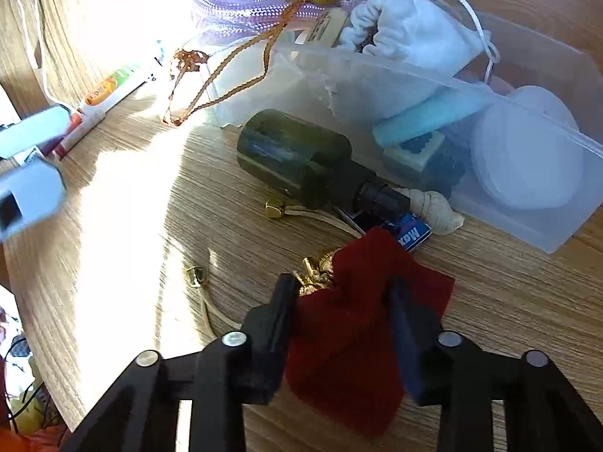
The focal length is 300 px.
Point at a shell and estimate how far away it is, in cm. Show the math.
Position in the image: (430, 206)
Edges: (411, 188), (455, 229)
Apparent size = √((455 − 411)² + (229 − 188)²) = 60 px
Actual size ≈ 3.1 cm
Depth = focal length × actual size / apparent size = 300 × 3.1 / 60 = 15.5 cm
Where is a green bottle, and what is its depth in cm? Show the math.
Position in the image: (302, 159)
Edges: (310, 208), (339, 134)
Apparent size = √((339 − 310)² + (208 − 134)²) = 79 px
Actual size ≈ 3.9 cm
Depth = focal length × actual size / apparent size = 300 × 3.9 / 79 = 14.8 cm
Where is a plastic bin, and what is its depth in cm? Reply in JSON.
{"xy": [344, 91], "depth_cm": 13.4}
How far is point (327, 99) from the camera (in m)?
0.145
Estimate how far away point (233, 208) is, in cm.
16.1
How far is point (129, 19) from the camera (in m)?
0.274
